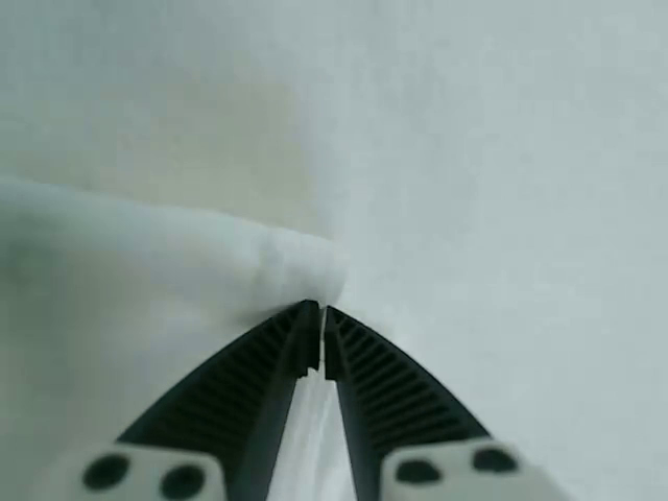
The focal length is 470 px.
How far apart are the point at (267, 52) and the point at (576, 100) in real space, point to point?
Around 7.8 cm.

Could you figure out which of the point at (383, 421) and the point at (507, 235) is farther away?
The point at (507, 235).

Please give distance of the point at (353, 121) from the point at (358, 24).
Around 2.3 cm.

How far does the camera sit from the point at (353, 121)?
Around 12.2 cm.

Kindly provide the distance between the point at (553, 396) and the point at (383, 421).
Around 7.9 cm.

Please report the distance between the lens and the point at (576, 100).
Around 11.9 cm.

